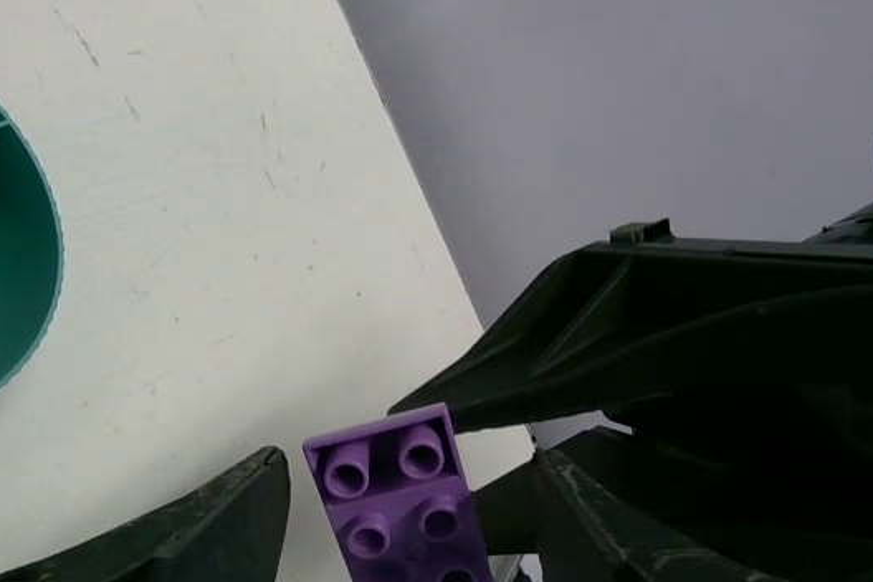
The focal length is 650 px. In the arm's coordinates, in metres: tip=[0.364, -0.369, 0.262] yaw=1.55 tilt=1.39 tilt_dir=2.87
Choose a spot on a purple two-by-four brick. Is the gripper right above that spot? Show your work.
Purple two-by-four brick: pixel (391, 483)
Going straight down, the gripper lands at: (409, 462)
Error right in the image ≈ -0.008 m
Error up in the image ≈ -0.006 m
Image right, in the arm's axes = (cos(yaw), sin(yaw)) = (cos(1.55), sin(1.55)) = (0.021, 1.000)
Image up, in the arm's axes = (-sin(yaw), cos(yaw)) = (-1.000, 0.021)
Move = error right * image right + error up * image up = -0.008 * (0.021, 1.000) + (-0.006) * (-1.000, 0.021) = (0.006, -0.008) m
Target = tip + move = (0.364, -0.369) + (0.006, -0.008) = (0.370, -0.377) m
Distance to move = sqrt(0.006^2 + (-0.008)^2) = 0.010 m
Lined up (within 0.02 m)? 0.010 < 0.02, so yes
